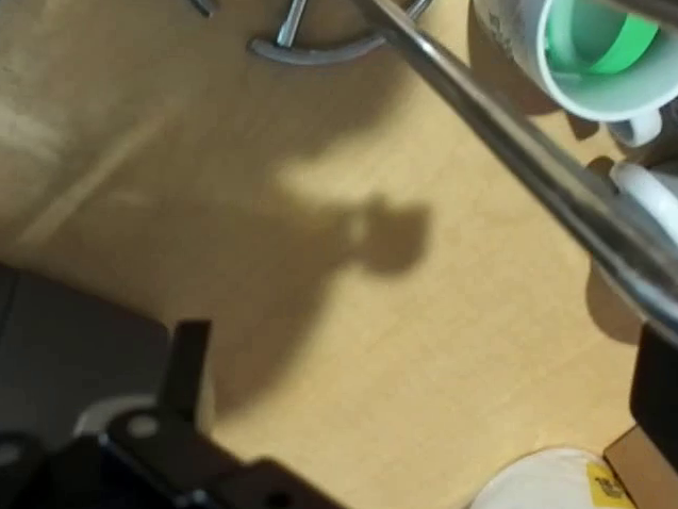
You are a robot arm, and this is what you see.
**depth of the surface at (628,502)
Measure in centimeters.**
About 51.1 cm.

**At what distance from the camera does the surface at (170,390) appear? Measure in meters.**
About 0.127 m.

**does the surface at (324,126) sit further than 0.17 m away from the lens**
Yes.

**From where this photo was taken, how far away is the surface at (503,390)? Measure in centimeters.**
About 51.0 cm.

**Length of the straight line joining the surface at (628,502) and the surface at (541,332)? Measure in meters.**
About 0.125 m.

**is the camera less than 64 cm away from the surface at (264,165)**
Yes.

